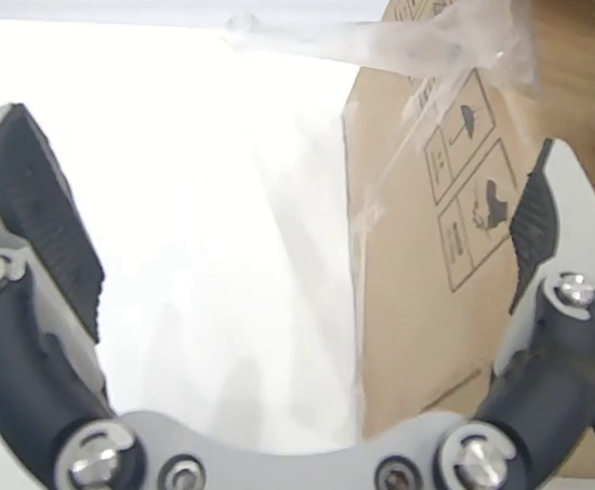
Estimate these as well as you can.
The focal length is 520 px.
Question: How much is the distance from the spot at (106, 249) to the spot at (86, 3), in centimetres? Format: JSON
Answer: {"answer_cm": 129.8}

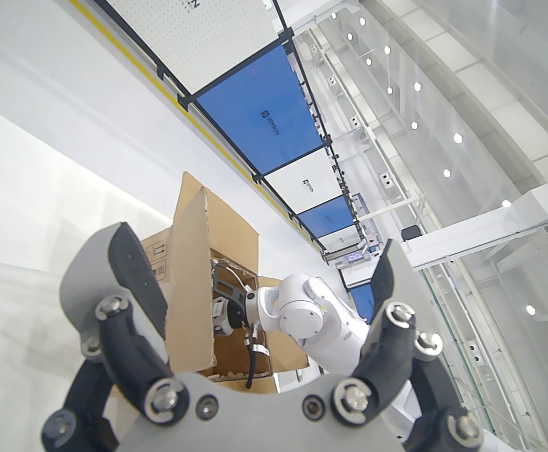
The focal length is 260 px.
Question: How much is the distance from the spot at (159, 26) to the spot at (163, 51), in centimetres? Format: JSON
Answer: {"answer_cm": 18.9}

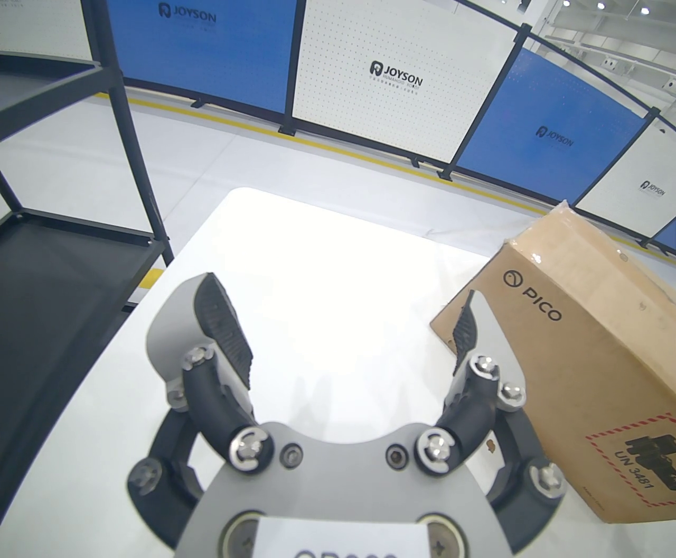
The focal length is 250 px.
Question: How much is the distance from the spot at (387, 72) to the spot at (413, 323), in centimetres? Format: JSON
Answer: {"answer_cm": 215.3}

